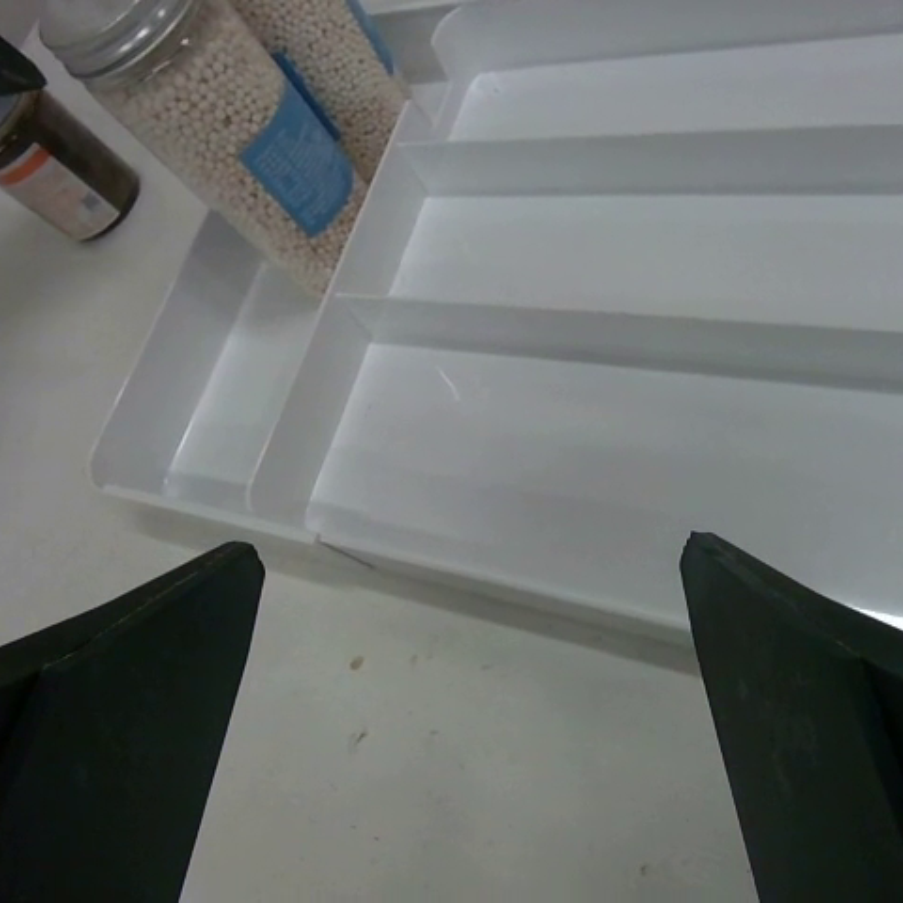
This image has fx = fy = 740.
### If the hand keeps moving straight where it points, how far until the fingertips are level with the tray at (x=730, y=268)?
About 0.157 m

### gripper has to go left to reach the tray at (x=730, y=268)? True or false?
False

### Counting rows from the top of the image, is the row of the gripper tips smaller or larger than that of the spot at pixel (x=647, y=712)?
Smaller

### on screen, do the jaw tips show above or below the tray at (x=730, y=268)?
Below

